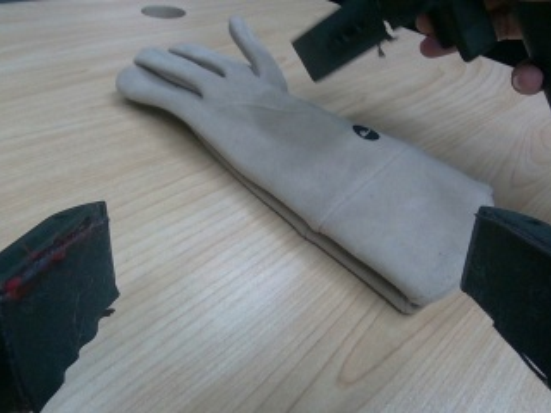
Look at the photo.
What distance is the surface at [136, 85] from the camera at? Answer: 24.6 centimeters
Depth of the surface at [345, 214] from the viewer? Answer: 18.0 centimeters
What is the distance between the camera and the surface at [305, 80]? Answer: 32.8 centimeters
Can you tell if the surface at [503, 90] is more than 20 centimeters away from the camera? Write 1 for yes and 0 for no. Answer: 1
